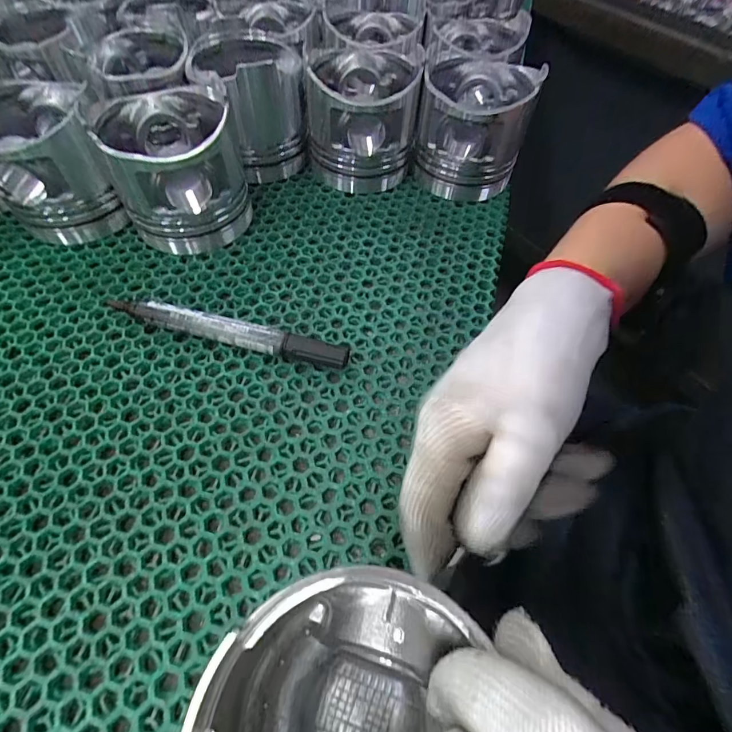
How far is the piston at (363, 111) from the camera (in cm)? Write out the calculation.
Edges: (363, 47), (363, 194)
Real span ≈ 12.5 cm
Apparent span = 194 − 47 = 147 px
Focal length ≈ 420 px
Depth = focal length × real span / apparent span = 420 × 12.5 / 147 = 35.7 cm
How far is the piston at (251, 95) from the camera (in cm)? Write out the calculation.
Edges: (212, 32), (296, 175)
Real span ≈ 14.1 cm
Apparent span = √((296 − 212)² + (175 − 32)²) = 166 px
Depth = focal length × real span / apparent span = 420 × 14.1 / 166 = 35.7 cm
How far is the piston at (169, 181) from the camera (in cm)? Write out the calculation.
Edges: (153, 91), (193, 255)
Real span ≈ 12.1 cm
Apparent span = √((193 − 153)² + (255 − 91)²) = 169 px
Depth = focal length × real span / apparent span = 420 × 12.1 / 169 = 30.1 cm
